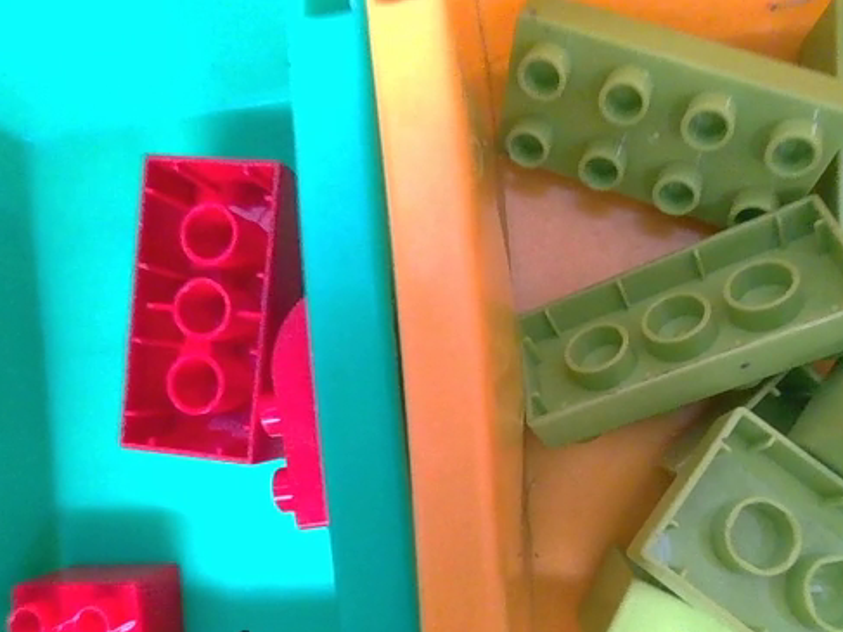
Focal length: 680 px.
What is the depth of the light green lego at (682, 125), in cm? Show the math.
Real span: about 6.3 cm
Endpoints: (509, 75), (825, 166)
Span in the image = sqrt((825 - 509)^2 + (166 - 75)^2) = 329 px
Depth = focal length * real span / span in the image = 680 * 6.3 / 329 = 13.0 cm
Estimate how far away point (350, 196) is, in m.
0.09
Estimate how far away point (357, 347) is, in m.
0.09
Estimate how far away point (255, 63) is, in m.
0.15
